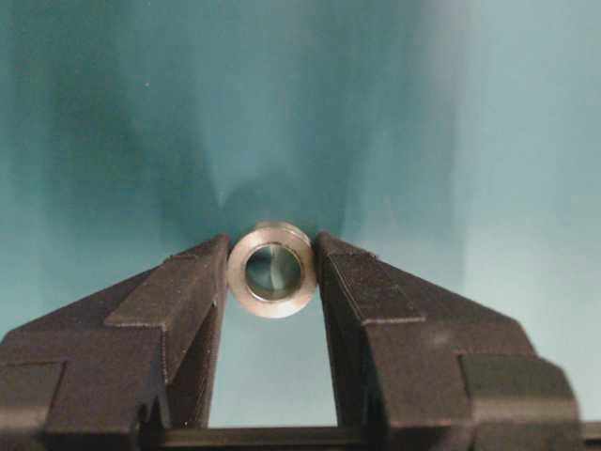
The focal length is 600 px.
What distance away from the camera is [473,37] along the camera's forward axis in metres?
0.159

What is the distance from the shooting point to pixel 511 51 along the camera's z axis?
0.524 ft

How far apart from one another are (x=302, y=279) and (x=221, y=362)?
0.034m

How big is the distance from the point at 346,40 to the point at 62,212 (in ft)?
0.296

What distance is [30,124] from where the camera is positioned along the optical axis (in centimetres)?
15.9

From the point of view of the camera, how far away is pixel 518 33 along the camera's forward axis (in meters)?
0.159

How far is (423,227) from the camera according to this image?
0.169 meters

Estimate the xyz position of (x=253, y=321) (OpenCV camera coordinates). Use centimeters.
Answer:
(-1.0, 2.9, 17.3)

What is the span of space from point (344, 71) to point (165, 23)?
0.158ft

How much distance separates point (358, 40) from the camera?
6.21 inches

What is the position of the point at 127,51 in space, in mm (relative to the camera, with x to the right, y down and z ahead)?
(-42, -45, 156)

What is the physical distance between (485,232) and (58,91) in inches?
4.86

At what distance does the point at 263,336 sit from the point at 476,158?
79 millimetres

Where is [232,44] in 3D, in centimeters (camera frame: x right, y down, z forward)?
(-1.5, -4.6, 15.7)

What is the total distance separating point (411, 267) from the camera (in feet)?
0.562

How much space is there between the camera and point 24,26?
0.153m

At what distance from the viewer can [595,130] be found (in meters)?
0.165

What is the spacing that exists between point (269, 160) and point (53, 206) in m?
0.061
